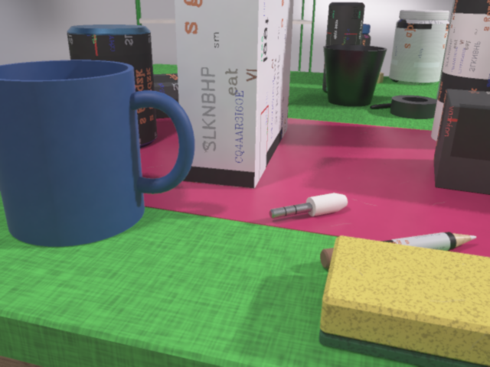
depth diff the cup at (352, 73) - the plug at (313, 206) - 299 mm.
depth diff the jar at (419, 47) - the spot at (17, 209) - 502 mm.
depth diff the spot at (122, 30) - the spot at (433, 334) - 213 mm.
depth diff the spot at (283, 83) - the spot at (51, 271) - 200 mm.
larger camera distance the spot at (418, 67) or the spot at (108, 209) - The spot at (418, 67).
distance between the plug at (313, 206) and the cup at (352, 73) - 353 mm.
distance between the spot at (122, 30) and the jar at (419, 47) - 556 mm.
